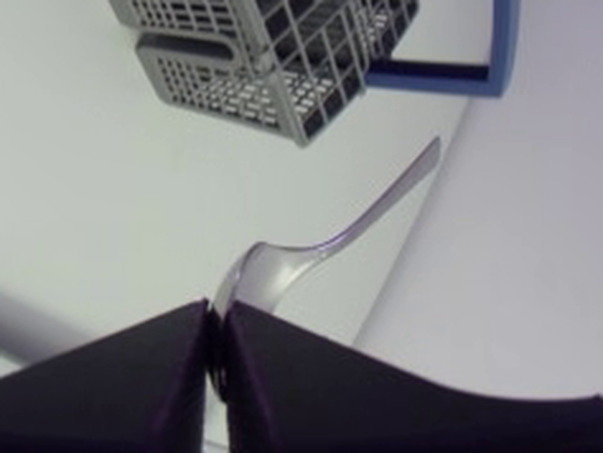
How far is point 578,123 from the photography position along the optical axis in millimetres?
709

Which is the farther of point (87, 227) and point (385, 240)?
point (385, 240)

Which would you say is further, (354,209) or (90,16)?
(354,209)

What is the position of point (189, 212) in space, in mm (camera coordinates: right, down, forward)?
(-83, -10, 423)

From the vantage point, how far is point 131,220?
380 millimetres

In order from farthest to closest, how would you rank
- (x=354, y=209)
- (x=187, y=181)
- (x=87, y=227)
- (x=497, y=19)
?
(x=354, y=209) → (x=187, y=181) → (x=87, y=227) → (x=497, y=19)

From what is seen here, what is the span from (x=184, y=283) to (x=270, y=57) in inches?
9.14

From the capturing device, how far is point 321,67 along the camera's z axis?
29.4 cm

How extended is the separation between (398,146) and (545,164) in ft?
0.71

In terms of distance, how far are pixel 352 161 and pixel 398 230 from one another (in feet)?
0.56

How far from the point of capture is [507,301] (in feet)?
2.18

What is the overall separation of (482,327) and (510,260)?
8.8 centimetres

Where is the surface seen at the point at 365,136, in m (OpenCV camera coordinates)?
(0.066, -0.092, 0.589)

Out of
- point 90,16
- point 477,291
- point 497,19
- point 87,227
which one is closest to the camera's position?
point 497,19

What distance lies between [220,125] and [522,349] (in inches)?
17.49

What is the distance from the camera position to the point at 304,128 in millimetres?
298

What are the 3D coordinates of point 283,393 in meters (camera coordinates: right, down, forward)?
(-0.002, 0.018, 0.060)

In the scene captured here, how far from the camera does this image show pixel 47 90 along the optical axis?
0.30 metres

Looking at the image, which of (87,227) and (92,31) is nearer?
(92,31)

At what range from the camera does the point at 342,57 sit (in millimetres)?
311

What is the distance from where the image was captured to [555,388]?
59.6 cm

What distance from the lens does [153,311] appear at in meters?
0.42

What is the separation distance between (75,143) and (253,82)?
12.1 cm
